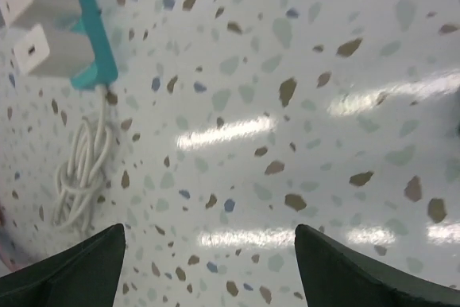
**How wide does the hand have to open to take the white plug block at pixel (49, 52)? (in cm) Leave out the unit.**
4.7

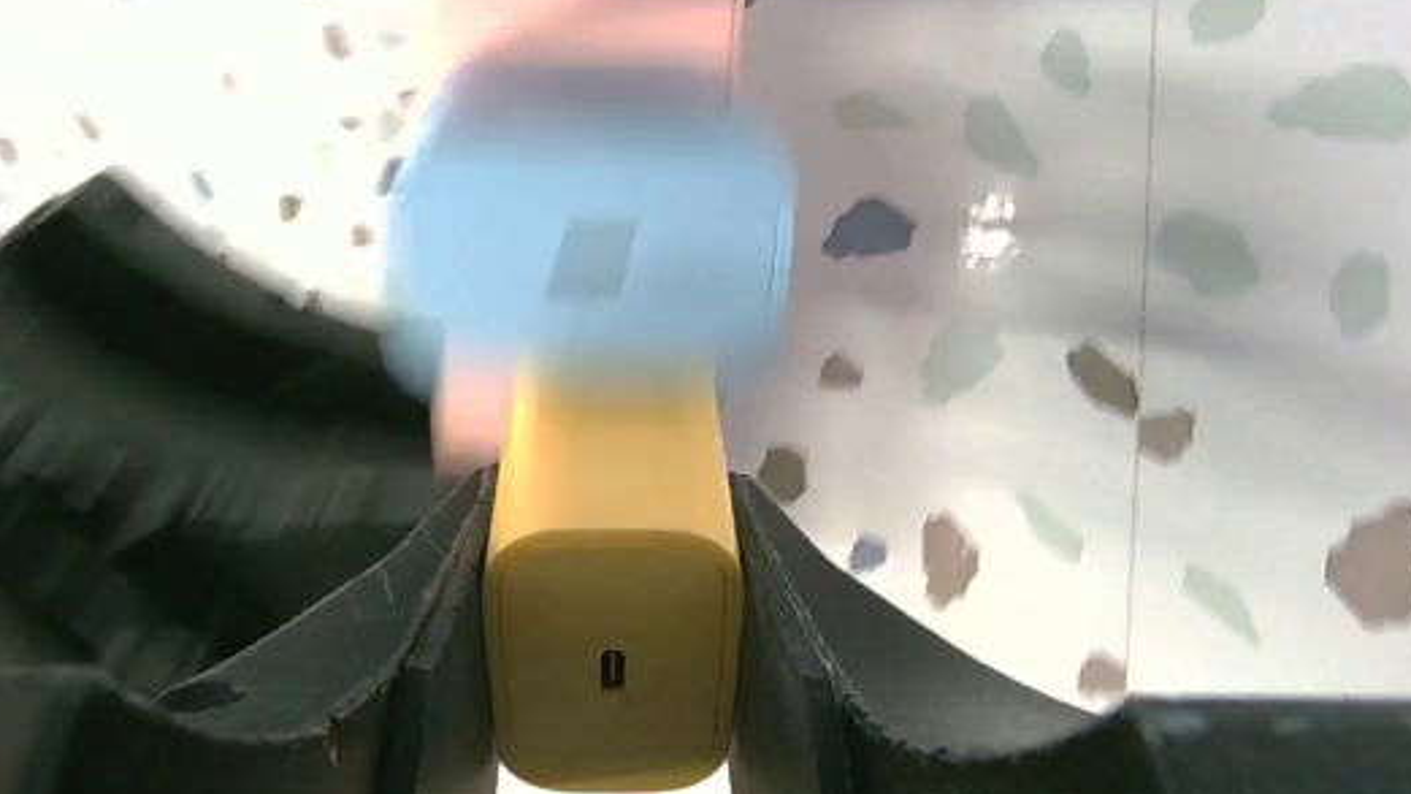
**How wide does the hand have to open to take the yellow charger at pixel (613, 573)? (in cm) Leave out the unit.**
2.7

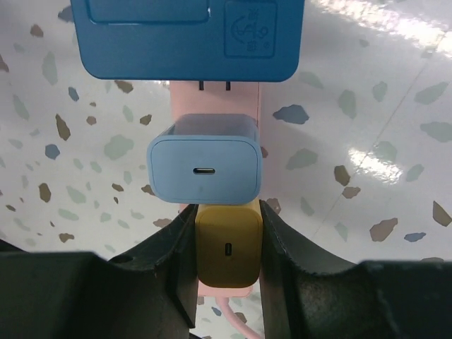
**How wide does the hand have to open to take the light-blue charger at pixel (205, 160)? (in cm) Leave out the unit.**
4.2

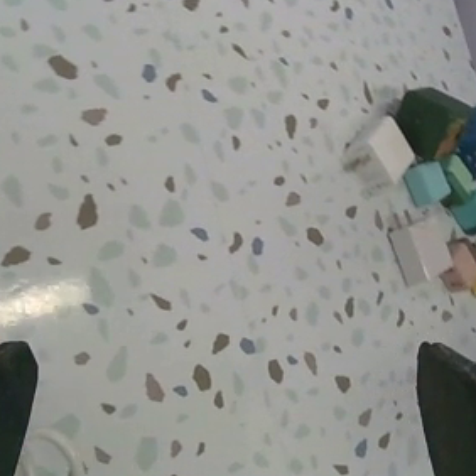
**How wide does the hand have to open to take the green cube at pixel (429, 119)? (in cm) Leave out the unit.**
6.7

